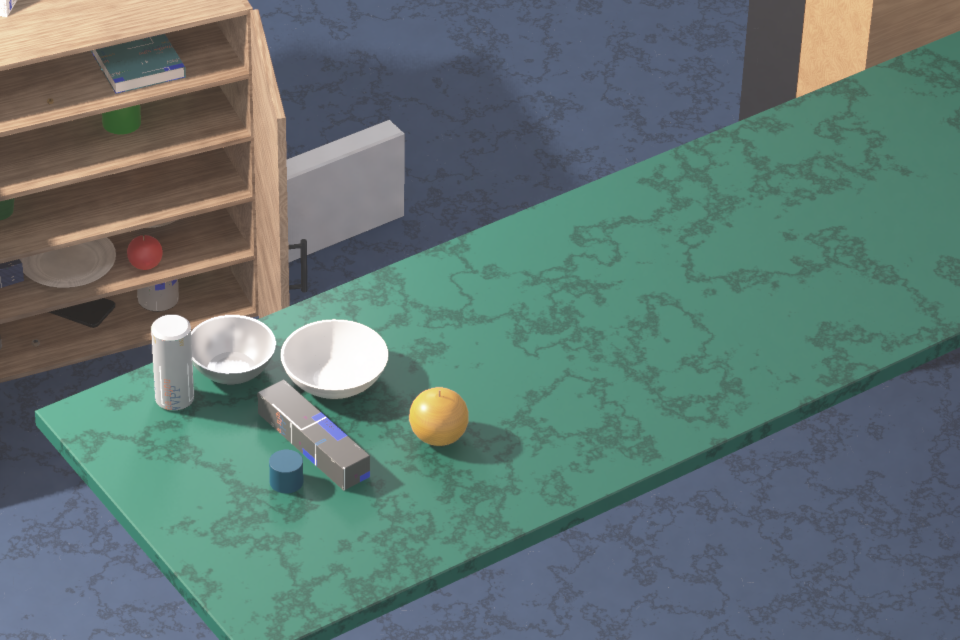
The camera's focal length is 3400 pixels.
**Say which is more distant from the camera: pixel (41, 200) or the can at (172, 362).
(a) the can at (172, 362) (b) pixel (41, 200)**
(b) pixel (41, 200)

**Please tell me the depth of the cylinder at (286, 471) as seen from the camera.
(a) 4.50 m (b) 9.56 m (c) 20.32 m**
(a) 4.50 m

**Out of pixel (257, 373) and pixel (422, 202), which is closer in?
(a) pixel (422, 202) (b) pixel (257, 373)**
(b) pixel (257, 373)

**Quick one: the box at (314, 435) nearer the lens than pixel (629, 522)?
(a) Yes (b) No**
(a) Yes

